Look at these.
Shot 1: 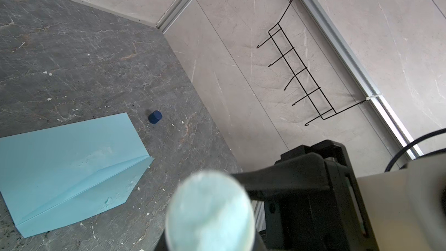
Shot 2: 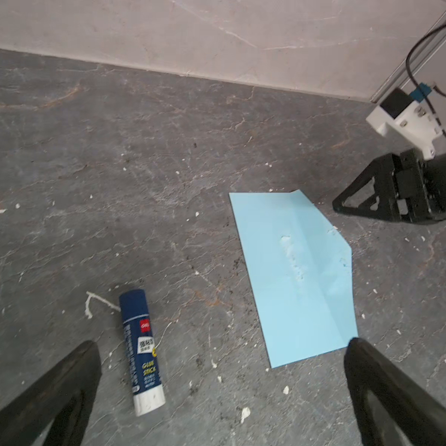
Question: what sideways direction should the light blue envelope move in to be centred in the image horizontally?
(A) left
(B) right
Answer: (A)

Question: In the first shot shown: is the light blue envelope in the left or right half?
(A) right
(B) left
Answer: (B)

